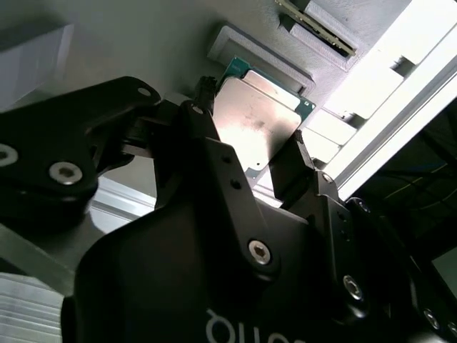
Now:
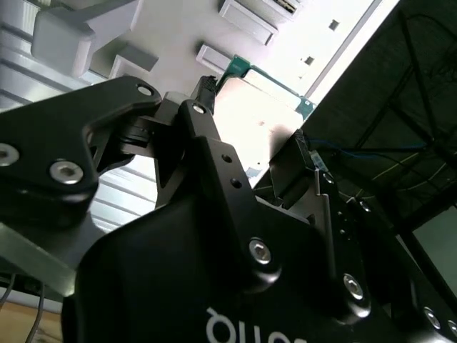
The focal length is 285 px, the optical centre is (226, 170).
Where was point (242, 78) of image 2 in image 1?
moved
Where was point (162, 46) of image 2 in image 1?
hidden
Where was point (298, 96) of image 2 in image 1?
moved
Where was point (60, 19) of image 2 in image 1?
out of view
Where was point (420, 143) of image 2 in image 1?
[438, 163]
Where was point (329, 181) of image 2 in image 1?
on the gripper
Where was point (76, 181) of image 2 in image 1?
on the gripper
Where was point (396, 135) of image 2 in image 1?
[411, 153]
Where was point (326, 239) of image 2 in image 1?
on the gripper
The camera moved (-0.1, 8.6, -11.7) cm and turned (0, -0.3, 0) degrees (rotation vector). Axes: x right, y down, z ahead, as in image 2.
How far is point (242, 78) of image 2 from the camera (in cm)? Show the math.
In image 1: it moved, so can't triangulate
Depth ≈ 13.0 cm
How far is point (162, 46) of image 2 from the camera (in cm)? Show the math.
In image 1: hidden, so can't triangulate
Depth ≈ 28.7 cm
